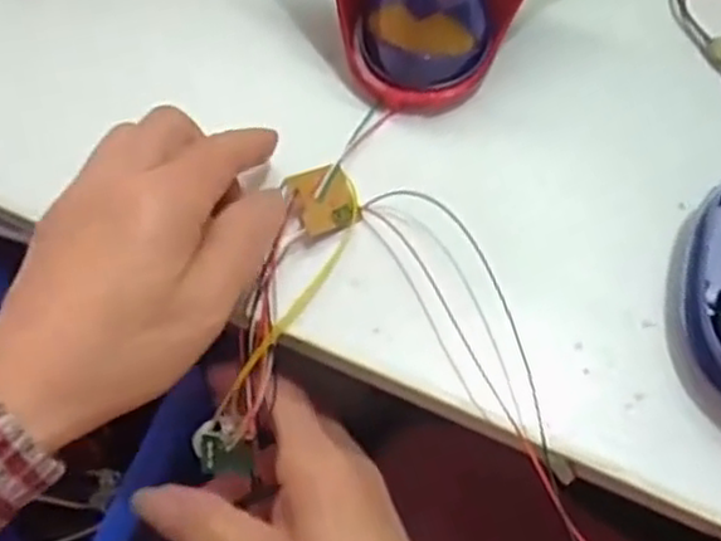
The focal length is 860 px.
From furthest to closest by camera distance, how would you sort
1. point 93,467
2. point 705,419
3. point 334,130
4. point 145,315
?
1. point 93,467
2. point 334,130
3. point 705,419
4. point 145,315

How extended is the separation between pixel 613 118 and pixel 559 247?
0.204 ft

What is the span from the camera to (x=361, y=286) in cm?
33.4

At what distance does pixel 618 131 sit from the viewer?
1.179 feet

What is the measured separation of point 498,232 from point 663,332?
0.235 ft

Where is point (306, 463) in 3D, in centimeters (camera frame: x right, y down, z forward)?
(-2.1, 7.4, 32.8)

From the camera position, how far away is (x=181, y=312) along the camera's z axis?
0.26m

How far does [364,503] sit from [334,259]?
9.4 centimetres

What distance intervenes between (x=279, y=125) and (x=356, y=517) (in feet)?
0.53

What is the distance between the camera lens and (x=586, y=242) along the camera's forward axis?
34.1cm

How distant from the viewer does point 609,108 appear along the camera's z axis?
0.36 m

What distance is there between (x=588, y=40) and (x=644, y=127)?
46 mm

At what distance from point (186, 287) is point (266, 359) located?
0.235 ft

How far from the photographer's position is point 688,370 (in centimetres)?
32.0

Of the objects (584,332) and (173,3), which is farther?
(173,3)

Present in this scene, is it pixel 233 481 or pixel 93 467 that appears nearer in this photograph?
pixel 233 481

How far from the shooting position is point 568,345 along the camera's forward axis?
32.6 centimetres

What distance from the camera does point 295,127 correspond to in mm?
360

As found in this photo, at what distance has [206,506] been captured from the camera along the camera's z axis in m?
0.33

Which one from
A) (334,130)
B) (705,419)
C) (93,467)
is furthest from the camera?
(93,467)

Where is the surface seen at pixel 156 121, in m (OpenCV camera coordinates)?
(-0.073, -0.054, 0.306)

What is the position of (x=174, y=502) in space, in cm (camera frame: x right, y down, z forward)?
(-7.2, 9.0, 32.7)
